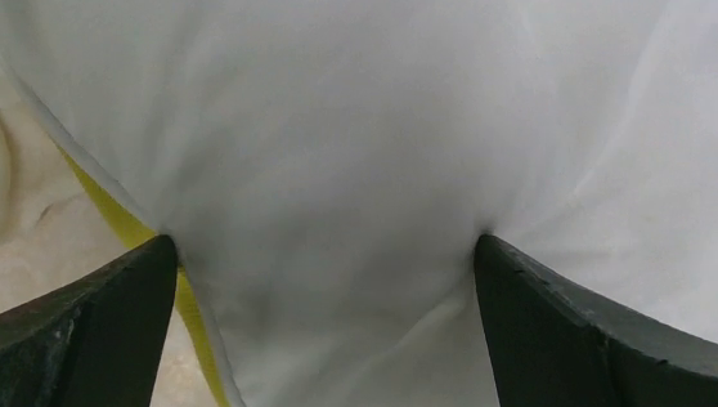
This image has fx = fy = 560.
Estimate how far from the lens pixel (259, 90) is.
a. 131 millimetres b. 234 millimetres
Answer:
a
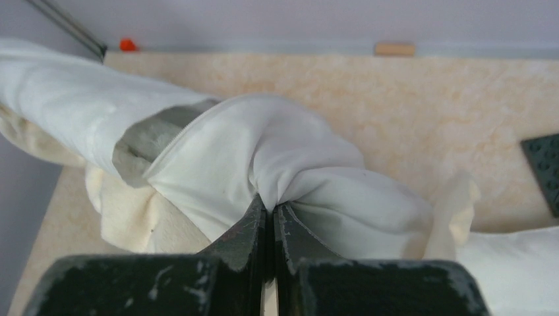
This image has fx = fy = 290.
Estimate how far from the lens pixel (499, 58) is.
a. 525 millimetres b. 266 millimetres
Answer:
a
